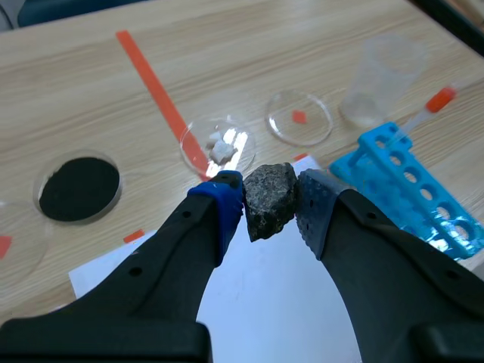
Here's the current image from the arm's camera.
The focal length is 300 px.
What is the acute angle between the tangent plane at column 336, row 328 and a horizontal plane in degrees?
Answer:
Approximately 2°
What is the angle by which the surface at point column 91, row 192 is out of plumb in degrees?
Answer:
Approximately 89°
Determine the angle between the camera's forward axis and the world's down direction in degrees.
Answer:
Approximately 31°
